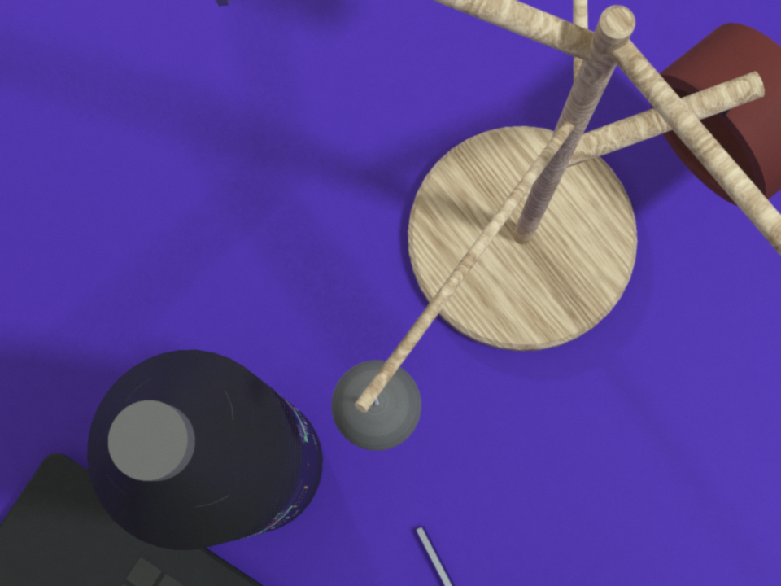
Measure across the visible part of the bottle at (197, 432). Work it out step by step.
Physical size ≈ 8.7 cm
Edges: (177, 350), (225, 542)
Apparent size = √((225 − 177)² + (542 − 350)²) = 198 px
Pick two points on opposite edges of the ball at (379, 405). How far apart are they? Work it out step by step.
Physical size ≈ 3.9 cm
Edges: (331, 405), (421, 405)
Apparent size = 421 − 331 = 90 px
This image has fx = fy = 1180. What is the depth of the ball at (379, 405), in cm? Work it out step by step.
Distance = focal length × physical size ÷ apparent size = 1180 × 3.9 ÷ 90 = 51.1 cm
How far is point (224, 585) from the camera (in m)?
0.724
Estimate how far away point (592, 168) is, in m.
0.764
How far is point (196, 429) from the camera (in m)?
0.463
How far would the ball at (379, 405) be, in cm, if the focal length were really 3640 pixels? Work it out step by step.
Distance = focal length × physical size ÷ apparent size = 3640 × 3.9 ÷ 90 = 157.7 cm
